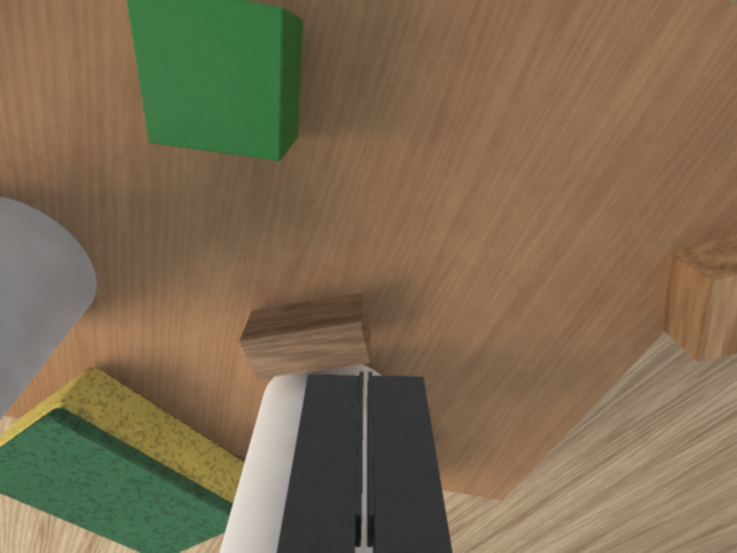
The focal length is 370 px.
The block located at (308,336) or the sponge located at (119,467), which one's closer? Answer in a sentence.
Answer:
In this photo, of the sponge located at (119,467) and the block located at (308,336), the one closer to the camera is the block.
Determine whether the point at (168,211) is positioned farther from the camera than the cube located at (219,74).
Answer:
Yep
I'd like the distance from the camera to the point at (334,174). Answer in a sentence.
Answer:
The range from the camera to the point at (334,174) is 12.8 centimeters.
